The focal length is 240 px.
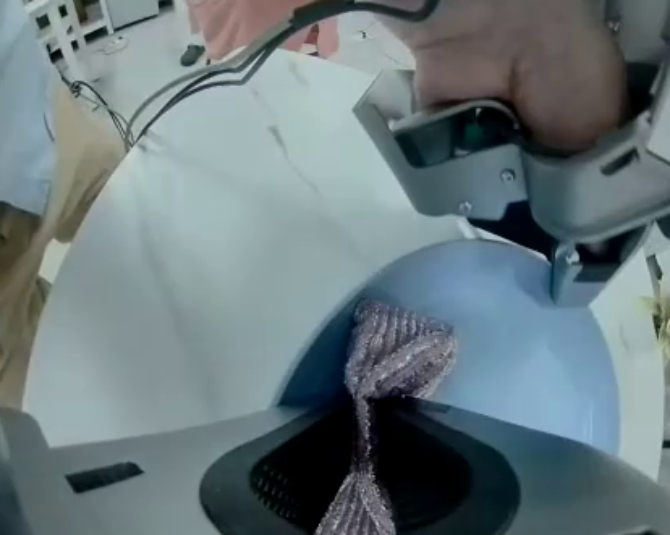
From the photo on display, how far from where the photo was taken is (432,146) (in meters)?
0.078

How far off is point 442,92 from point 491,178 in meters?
0.034

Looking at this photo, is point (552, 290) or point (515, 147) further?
point (552, 290)

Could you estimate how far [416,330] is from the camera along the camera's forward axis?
11.1 cm

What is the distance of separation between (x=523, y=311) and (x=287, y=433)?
146 millimetres

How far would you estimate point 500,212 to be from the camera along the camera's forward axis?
0.264 feet

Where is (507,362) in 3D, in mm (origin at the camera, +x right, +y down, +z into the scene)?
(108, 61, 126)

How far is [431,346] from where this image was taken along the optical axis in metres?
0.105

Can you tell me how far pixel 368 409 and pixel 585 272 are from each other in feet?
0.395

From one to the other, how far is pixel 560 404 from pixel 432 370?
0.425 feet

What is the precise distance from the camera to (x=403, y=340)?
0.354ft

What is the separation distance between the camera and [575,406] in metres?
0.115

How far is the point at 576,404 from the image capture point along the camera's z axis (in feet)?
0.376

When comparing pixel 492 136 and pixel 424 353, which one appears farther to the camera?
pixel 424 353

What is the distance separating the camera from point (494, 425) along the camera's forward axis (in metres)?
0.058

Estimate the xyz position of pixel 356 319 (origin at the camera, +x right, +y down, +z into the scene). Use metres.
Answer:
(0.011, 0.026, 0.120)

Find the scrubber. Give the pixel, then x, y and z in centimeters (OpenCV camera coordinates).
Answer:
[395,356], at (2.7, 4.0, 10.4)

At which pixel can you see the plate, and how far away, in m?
(530, 359), 0.126 m

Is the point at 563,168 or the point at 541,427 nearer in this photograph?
the point at 563,168
